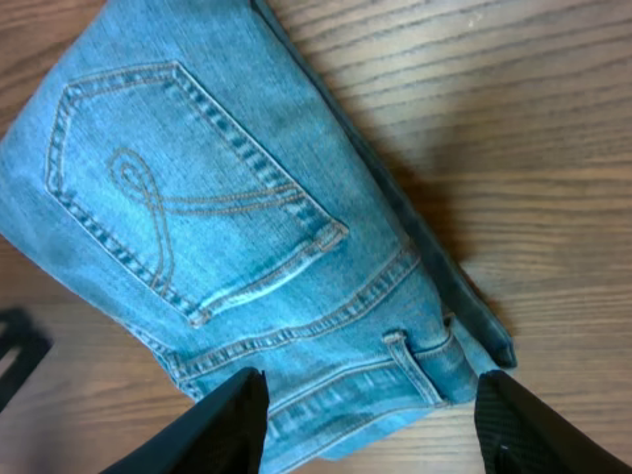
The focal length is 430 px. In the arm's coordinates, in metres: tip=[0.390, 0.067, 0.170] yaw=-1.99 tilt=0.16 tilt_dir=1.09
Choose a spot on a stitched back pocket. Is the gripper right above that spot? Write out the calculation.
Stitched back pocket: at (191, 206)
Where the gripper would land: (420, 175)
Gap right in the picture ~ -0.125 m
Gap up in the picture ~ -0.013 m
Picture right, in the arm's axes = (cos(yaw), sin(yaw)) = (cos(-1.99), sin(-1.99)) = (-0.407, -0.913)
Picture up, in the arm's axes = (-sin(yaw), cos(yaw)) = (0.913, -0.407)
Move = gap right * picture right + gap up * picture up = -0.125 * (-0.407, -0.913) + (-0.013) * (0.913, -0.407) = (0.039, 0.119) m
Goal = tip + move = (0.390, 0.067) + (0.039, 0.119) = (0.429, 0.186) m
Length of the move = sqrt(0.039**2 + 0.119**2) = 0.125 m
Lined up (within 0.02 m)? 0.125 >= 0.02, so no
